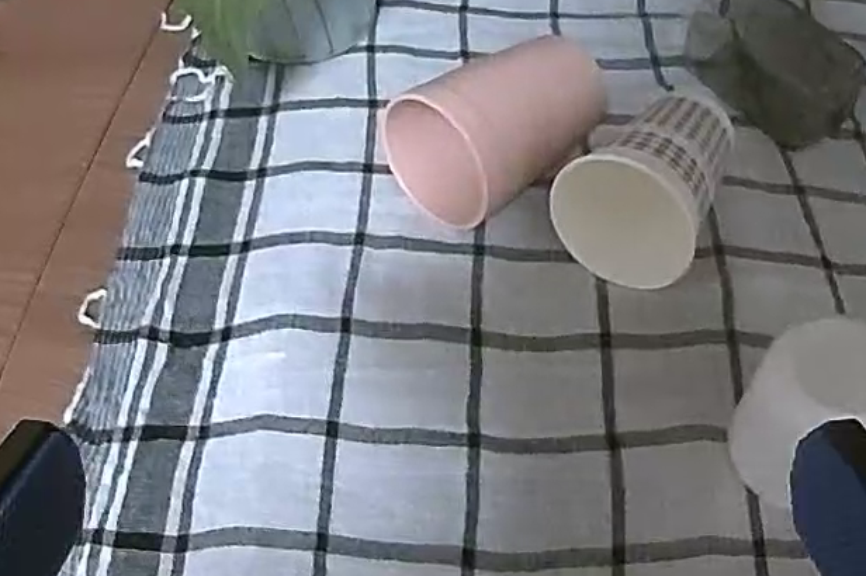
With pixel x growing to the right, is the x of the pink cup at (489, 125) minus the x of the frosted white cup at (841, 367) negative or positive?

negative

Would a hand coming straight in from the left edge of the frame pass the frosted white cup at (841, 367)'s horizontal position before reaching the pink cup at (489, 125)'s?

no

If the robot collected items in top-down order as shown in the photo, which of the frosted white cup at (841, 367) or the pink cup at (489, 125) would be collected earlier?

the pink cup

